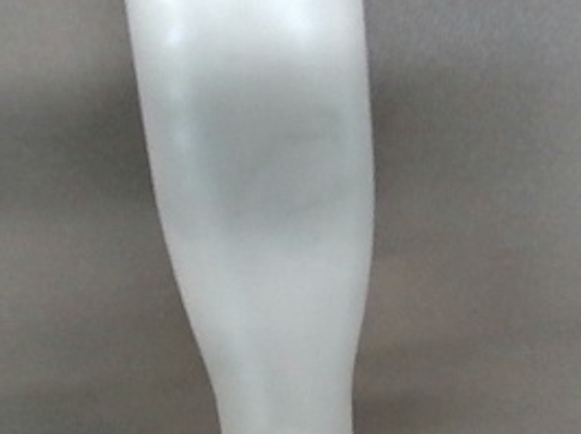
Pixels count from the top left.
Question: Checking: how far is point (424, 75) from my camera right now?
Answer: Somewhere near 7.2 inches.

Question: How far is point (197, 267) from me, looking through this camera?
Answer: Maybe 6.2 inches.

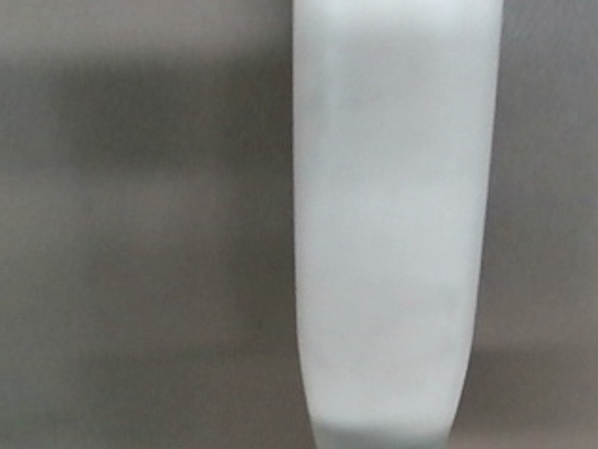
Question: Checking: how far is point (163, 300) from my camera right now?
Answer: Somewhere near 8.3 inches.

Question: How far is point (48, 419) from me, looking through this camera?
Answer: Maybe 9.0 inches.

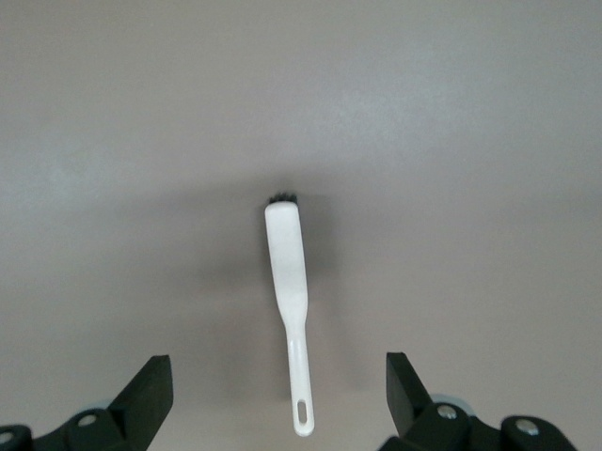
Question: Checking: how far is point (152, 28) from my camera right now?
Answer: Somewhere near 16.7 inches.

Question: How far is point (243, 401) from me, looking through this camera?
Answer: Maybe 20.6 inches.

